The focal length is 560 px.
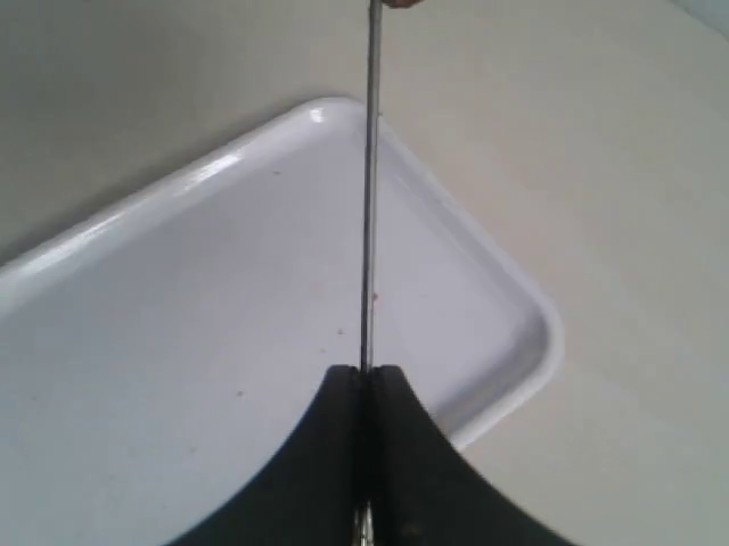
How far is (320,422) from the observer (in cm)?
9.1

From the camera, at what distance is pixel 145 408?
0.245 m

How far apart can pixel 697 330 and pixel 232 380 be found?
20.4 cm

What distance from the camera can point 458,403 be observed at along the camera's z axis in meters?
0.235

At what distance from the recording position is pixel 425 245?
271 mm

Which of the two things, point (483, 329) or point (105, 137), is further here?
point (105, 137)

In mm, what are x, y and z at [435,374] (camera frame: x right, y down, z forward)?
(31, 54, 241)

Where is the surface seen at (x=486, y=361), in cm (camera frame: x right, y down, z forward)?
(5.4, 4.8, 24.3)

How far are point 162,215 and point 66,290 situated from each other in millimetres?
57

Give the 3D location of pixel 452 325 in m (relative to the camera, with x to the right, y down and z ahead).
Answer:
(0.040, 0.034, 0.251)

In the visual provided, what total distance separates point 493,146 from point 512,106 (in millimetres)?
31

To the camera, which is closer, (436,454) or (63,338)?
(436,454)

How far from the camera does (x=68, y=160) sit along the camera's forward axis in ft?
1.047

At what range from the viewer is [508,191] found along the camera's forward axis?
0.943 feet

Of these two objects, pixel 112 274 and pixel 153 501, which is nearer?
pixel 153 501

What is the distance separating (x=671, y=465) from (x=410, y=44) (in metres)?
0.260

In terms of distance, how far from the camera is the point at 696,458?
8.77 inches

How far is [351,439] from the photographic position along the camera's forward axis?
0.288 feet

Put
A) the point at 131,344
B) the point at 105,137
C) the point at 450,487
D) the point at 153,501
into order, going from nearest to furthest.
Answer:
the point at 450,487 → the point at 153,501 → the point at 131,344 → the point at 105,137

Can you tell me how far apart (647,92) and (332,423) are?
0.301m

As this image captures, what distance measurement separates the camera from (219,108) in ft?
1.081

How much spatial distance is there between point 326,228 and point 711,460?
0.624 ft

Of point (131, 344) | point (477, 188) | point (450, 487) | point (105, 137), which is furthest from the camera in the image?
point (105, 137)
